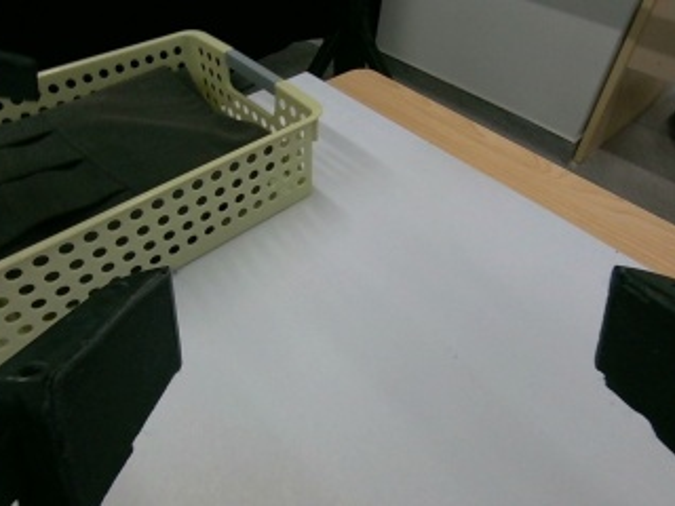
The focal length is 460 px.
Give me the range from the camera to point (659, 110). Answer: Maybe 165.9 cm.
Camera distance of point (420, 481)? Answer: Approximately 25.0 cm.
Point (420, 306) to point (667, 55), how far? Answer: Just about 124.3 cm.
